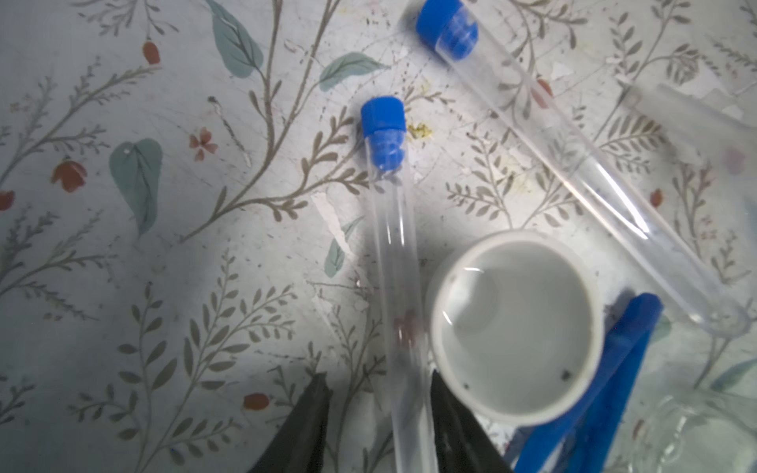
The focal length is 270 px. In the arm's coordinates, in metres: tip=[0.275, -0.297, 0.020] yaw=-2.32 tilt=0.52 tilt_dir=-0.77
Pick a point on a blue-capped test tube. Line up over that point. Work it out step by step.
Blue-capped test tube: at (385, 130)
Spot straight below the gripper: (376, 380)
Offset right in the picture ≈ 0.003 m
Offset up in the picture ≈ 0.083 m
Picture right, in the arm's axes = (cos(yaw), sin(yaw)) = (cos(-2.32), sin(-2.32)) = (-0.681, -0.732)
Picture up, in the arm's axes = (-sin(yaw), cos(yaw)) = (0.732, -0.681)
Move = offset right × picture right + offset up × picture up = 0.003 × (-0.681, -0.732) + 0.083 × (0.732, -0.681) = (0.059, -0.059) m
Goal = tip + move = (0.275, -0.297) + (0.059, -0.059) = (0.334, -0.356) m
Distance to move = √(0.059² + (-0.059)²) = 0.083 m
Lined up before moving (within 0.02 m)? 0.083 ≥ 0.02, so no
